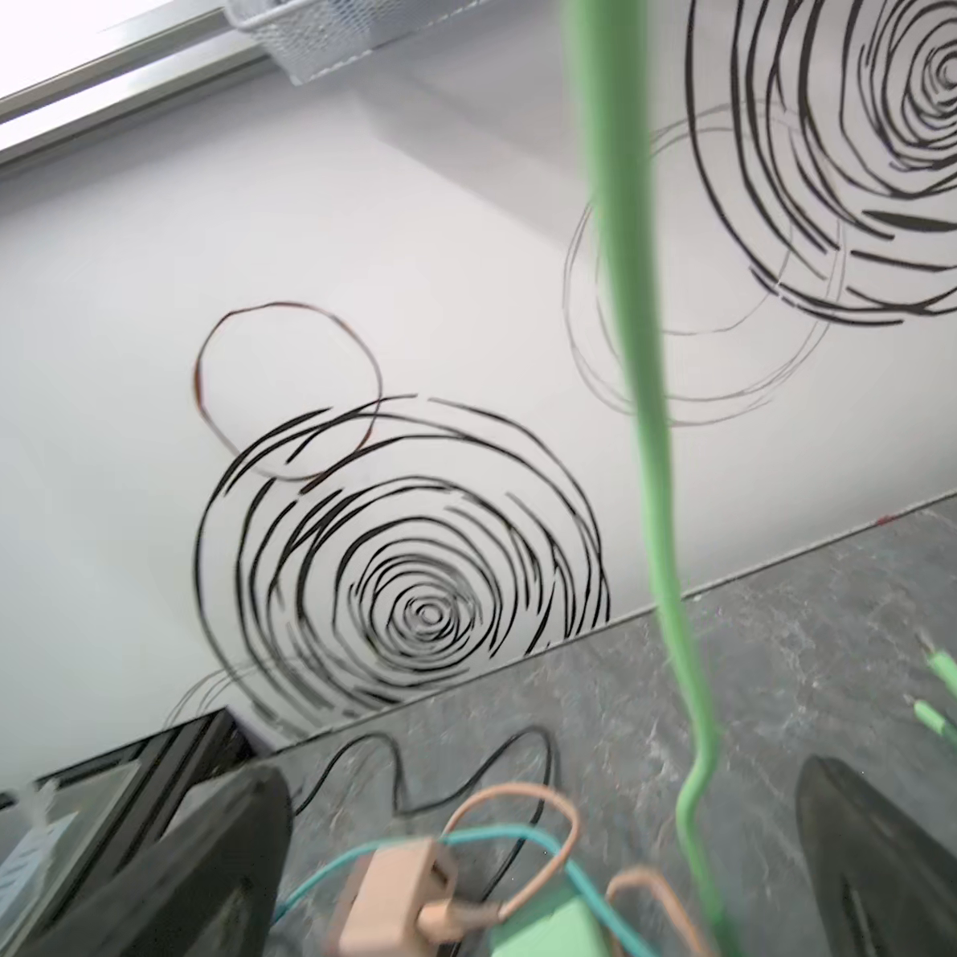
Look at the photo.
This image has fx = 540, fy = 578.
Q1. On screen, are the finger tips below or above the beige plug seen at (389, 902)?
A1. The finger tips appear above the beige plug seen at (389, 902) in the photo.

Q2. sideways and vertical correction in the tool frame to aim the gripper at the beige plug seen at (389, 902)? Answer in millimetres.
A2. The alignment correction needed for the beige plug seen at (389, 902) in the gripper's frame is 63 millimeters left and 166 millimeters down.

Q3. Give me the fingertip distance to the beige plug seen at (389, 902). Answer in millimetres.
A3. Right now, the beige plug seen at (389, 902) is 190 millimeters from the gripper tips.

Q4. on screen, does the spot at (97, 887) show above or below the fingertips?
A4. The spot at (97, 887) appears below the fingertips in the 2D image.

